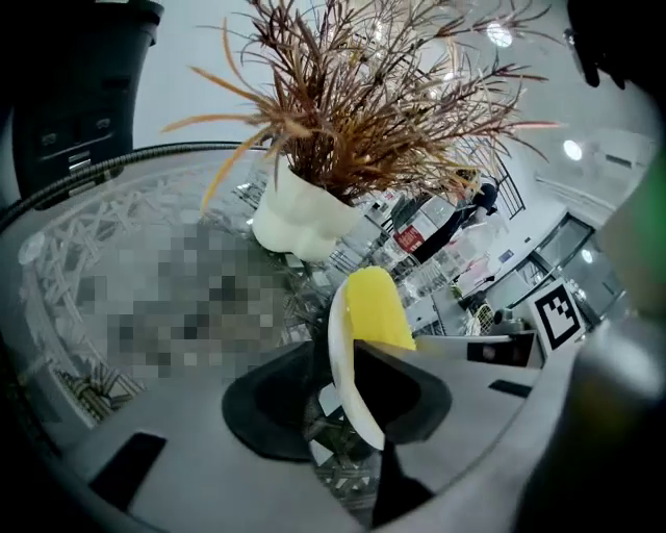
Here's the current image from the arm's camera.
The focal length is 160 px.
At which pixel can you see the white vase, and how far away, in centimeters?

(298,220), 12.4 centimeters

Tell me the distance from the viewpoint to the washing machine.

not in the image

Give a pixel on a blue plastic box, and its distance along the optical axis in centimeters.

no blue plastic box visible

